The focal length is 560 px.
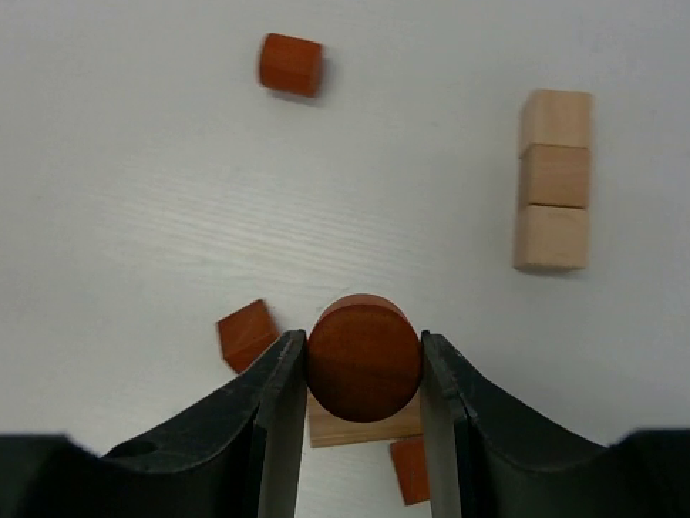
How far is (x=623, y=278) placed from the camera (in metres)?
0.298

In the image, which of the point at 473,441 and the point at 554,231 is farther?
the point at 554,231

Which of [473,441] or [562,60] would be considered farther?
[562,60]

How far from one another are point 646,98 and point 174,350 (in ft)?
0.974

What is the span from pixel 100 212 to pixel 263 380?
25.1 cm

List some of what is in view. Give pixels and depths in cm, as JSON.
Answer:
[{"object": "small red block", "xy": [290, 64], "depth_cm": 29.3}, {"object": "round red block", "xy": [363, 355], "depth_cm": 13.2}]

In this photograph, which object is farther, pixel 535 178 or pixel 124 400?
pixel 124 400

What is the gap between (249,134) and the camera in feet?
1.045

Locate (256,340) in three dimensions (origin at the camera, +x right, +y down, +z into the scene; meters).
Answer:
(-0.045, 0.042, 0.289)

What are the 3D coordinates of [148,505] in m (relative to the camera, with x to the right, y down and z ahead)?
(-0.017, 0.021, 0.048)

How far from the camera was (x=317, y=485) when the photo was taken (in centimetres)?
29.7

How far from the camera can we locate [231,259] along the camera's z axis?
312mm

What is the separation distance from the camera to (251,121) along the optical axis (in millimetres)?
319

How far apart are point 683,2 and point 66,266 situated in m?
0.379

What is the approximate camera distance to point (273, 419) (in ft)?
0.314

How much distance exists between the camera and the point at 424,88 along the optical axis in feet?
1.033

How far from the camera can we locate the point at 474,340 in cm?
30.0

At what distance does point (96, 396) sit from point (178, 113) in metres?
0.164
